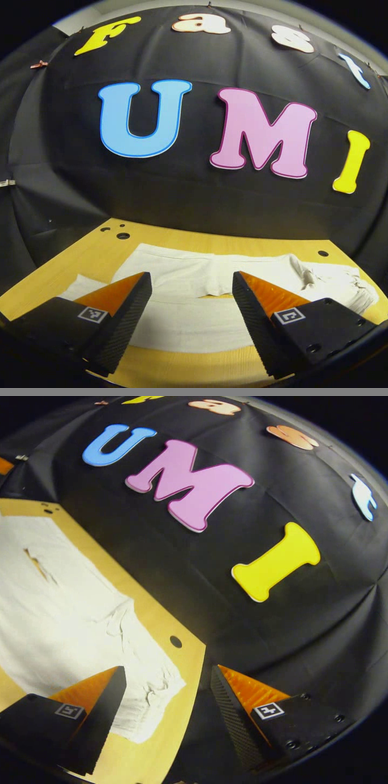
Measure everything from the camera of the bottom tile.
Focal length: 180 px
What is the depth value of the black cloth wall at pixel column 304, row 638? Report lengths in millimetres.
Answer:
I'd estimate 579 mm.
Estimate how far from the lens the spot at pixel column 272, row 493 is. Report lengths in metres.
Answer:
The spot at pixel column 272, row 493 sits about 0.418 m away.
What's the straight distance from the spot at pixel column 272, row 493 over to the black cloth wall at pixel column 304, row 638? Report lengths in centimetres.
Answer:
Roughly 60.9 cm in a straight line.
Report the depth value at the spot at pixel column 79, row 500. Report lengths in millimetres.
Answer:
Somewhere near 576 mm.
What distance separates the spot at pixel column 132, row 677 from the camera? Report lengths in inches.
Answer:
I'd estimate 11.7 in.
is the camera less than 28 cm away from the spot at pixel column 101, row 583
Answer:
Nope
